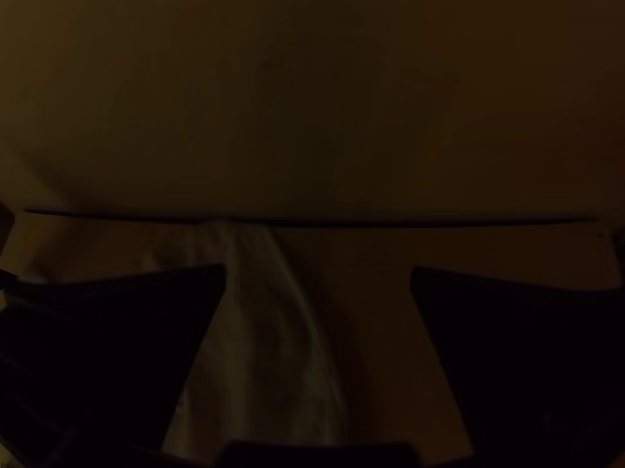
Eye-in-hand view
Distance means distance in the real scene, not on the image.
Q: Can you estimate how far point <382, 105> is from point <266, 436>?
A: 11.5 inches
Q: Can you estimate how far point <386, 314> is from point <149, 25>?
A: 12.0 inches
Q: Can you estimate how far point <545, 47> is from point <198, 21>?
A: 9.0 inches
Q: For this image, determine the depth of point <386, 314>.
A: 10.3 inches
Q: How far does the camera sit from point <198, 21>?
A: 5.7 inches
Q: Distance of point <149, 25> from the lens?
A: 5.7 inches
Q: Determine whether point <266, 436> is located at a distance greater than 5 inches from the camera.
A: yep
